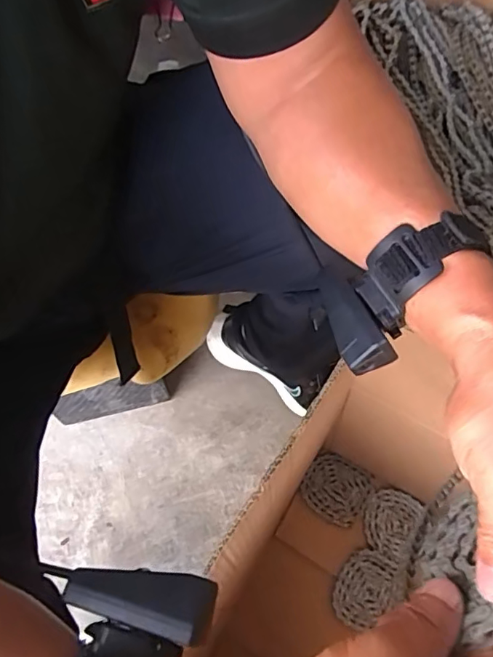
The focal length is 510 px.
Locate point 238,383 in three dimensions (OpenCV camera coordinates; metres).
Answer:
(-0.013, 0.091, 0.849)

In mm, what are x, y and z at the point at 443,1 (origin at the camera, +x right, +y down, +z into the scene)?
(269, -447, 703)

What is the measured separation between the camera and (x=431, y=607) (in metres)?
0.245

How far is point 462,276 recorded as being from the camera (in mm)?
266

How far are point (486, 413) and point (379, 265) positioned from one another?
0.100 meters

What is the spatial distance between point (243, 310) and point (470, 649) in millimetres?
527

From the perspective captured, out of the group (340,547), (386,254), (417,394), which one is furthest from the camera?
(340,547)

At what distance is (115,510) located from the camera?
75.8cm

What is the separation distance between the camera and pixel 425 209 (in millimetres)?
284

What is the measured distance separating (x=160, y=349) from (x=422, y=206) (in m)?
0.410

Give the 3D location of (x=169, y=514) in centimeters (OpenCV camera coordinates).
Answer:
(-11.3, 27.2, 75.0)

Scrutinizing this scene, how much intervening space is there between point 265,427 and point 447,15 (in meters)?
0.635

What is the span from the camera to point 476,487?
0.786ft

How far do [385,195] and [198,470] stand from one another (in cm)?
59.0

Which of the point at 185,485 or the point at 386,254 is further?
the point at 185,485

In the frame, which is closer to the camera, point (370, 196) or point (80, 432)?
point (370, 196)

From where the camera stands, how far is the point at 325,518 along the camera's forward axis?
72.0 centimetres

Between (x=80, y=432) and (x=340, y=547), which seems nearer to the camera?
(x=340, y=547)

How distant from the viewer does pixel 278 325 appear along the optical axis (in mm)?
616

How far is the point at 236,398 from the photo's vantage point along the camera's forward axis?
2.750 ft

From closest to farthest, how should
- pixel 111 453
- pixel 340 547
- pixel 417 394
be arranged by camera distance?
pixel 417 394, pixel 340 547, pixel 111 453

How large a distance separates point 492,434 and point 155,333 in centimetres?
44.7

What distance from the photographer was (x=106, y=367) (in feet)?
1.968
